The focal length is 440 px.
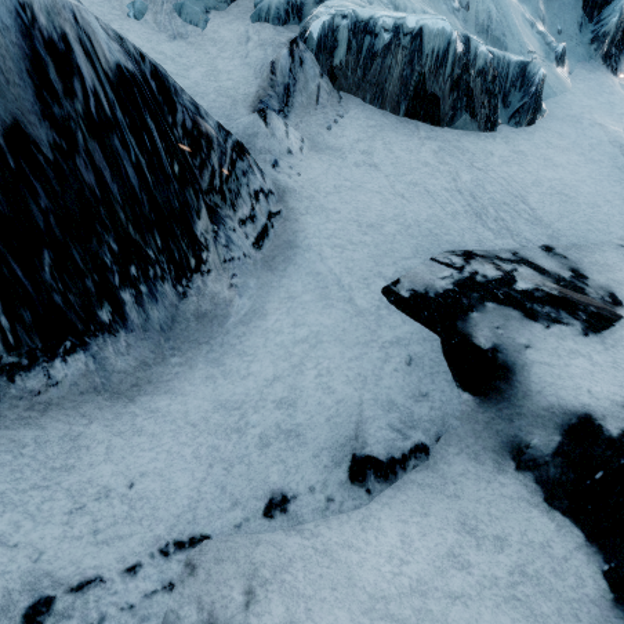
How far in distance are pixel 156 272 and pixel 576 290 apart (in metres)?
4.56

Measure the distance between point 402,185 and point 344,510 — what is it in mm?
4413

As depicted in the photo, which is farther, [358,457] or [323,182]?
[323,182]

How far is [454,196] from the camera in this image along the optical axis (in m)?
6.20

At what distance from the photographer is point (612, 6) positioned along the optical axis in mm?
10264

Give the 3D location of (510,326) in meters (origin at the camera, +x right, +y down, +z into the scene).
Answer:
(2.05, 0.14, 4.46)

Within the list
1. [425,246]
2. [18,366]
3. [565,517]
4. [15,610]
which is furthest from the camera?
[425,246]

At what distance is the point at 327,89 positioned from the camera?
693 centimetres

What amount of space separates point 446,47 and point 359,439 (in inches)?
238

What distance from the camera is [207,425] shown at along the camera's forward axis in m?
3.75

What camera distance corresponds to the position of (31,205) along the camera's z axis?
11.0 ft

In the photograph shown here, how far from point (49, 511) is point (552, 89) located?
11.2 meters

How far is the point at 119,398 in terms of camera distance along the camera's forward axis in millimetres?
3806

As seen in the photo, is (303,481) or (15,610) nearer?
(15,610)

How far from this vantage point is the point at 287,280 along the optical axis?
4.62 metres

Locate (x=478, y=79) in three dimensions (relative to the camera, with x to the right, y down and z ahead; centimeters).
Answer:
(273, -381, 697)

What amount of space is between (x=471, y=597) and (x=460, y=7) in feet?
33.6

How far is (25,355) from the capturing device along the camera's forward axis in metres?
3.63

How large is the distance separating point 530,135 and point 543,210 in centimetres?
225

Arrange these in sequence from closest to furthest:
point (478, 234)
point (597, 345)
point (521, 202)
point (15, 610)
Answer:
point (15, 610)
point (597, 345)
point (478, 234)
point (521, 202)

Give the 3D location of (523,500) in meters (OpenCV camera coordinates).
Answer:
(1.59, 1.40, 3.27)

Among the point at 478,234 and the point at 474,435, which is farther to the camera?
the point at 478,234

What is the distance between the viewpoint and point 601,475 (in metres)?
3.26
